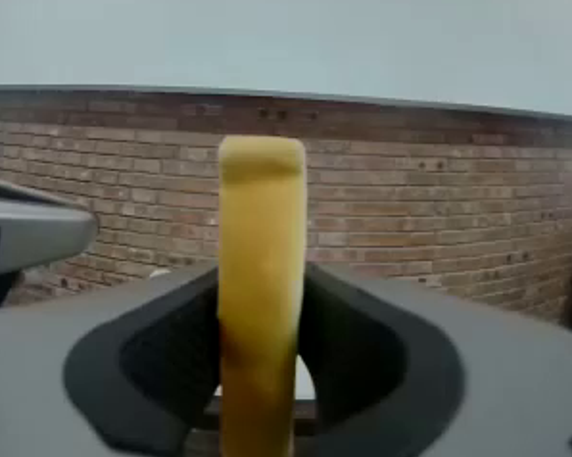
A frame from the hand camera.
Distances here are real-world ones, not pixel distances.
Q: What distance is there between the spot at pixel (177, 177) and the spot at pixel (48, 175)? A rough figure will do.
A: roughly 58 centimeters
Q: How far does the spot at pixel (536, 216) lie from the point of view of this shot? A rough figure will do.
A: It's about 115 centimeters away.
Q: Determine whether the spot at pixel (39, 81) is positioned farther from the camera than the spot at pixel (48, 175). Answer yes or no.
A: no
